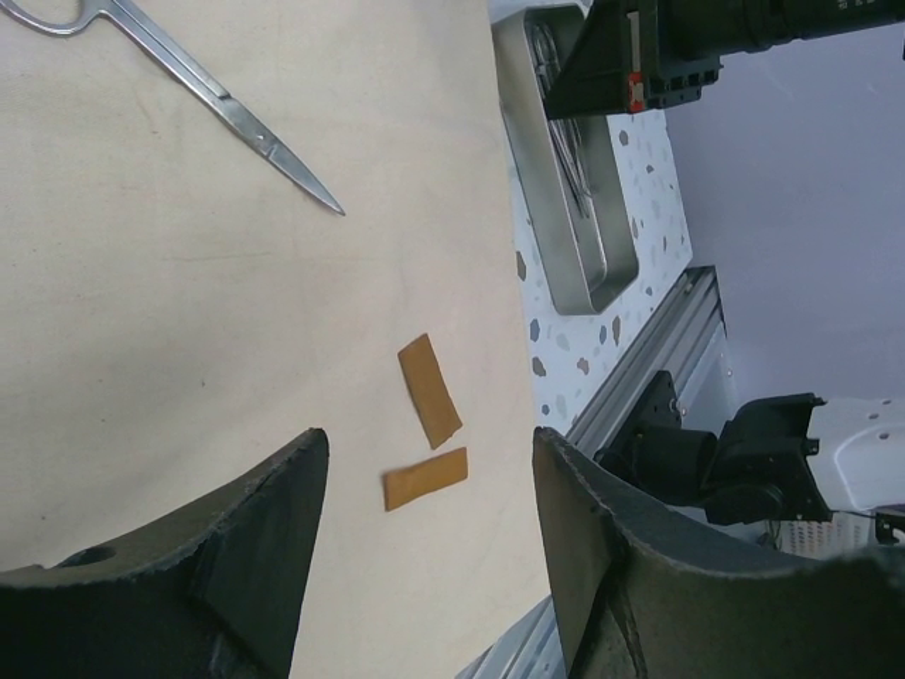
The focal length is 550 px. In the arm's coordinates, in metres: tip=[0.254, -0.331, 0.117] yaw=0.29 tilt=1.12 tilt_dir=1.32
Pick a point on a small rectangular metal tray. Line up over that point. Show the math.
Small rectangular metal tray: pixel (601, 262)
Where the gripper would land: (246, 412)
Error right in the image ≈ 0.301 m
Error up in the image ≈ 0.104 m
Image right, in the arm's axes = (cos(yaw), sin(yaw)) = (cos(0.29), sin(0.29)) = (0.958, 0.286)
Image up, in the arm's axes = (-sin(yaw), cos(yaw)) = (-0.286, 0.958)
Move = error right × image right + error up × image up = 0.301 × (0.958, 0.286) + 0.104 × (-0.286, 0.958) = (0.259, 0.186) m
Target = tip + move = (0.254, -0.331) + (0.259, 0.186) = (0.513, -0.145) m
Length of the move = √(0.259² + 0.186²) = 0.319 m
Lined up to begin with (within 0.02 m)? 0.319 ≥ 0.02, so no
